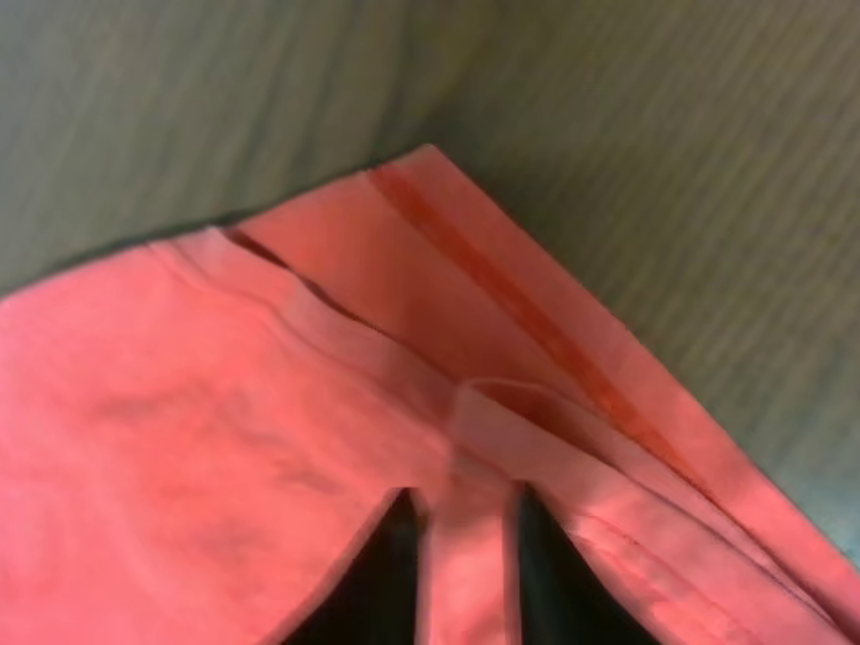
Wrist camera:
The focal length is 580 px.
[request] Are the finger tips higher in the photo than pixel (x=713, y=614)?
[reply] yes
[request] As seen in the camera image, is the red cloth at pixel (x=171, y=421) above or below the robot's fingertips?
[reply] above
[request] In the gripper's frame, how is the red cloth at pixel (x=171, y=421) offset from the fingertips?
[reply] left 0.094 m, then down 0.036 m, then forward 0.083 m
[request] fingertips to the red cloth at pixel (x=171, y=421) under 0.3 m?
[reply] yes
